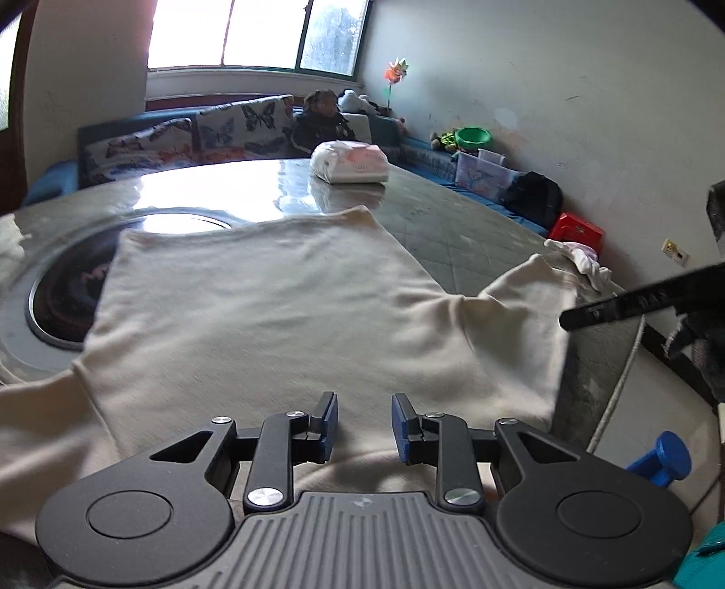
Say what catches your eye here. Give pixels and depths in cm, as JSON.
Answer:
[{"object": "cream sweater", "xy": [254, 308], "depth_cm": 23.5}, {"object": "round table", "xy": [458, 231], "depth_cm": 46.5}]

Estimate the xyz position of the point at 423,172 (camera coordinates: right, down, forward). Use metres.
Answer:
(0.427, -1.055, 2.268)

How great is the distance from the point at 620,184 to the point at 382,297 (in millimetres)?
2136

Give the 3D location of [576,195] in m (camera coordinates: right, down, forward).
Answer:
(1.369, -0.792, 1.763)

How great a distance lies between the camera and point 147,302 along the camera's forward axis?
220 mm

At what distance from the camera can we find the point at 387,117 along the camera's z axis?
7.771 ft

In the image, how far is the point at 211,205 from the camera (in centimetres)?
40.0

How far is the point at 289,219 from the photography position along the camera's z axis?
0.368 m

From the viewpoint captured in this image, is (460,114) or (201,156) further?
(460,114)

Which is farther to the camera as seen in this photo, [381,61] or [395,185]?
[381,61]

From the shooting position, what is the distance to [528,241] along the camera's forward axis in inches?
19.89

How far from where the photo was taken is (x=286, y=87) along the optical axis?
233.9cm

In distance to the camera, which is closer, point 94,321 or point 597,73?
point 94,321

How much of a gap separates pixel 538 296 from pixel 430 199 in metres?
0.328

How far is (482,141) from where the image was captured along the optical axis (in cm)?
199.1

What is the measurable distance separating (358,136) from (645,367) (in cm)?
238.9

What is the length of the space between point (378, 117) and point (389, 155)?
33.2 cm

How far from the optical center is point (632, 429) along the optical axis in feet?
3.525
